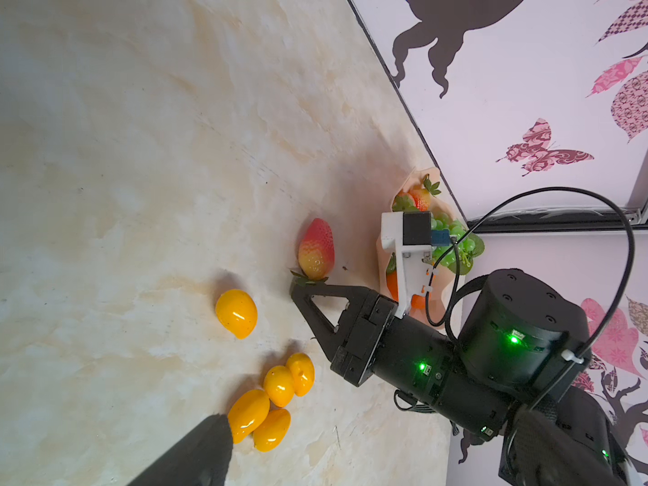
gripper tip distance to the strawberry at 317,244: 21.9 cm
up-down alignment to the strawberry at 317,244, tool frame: down by 3.3 cm
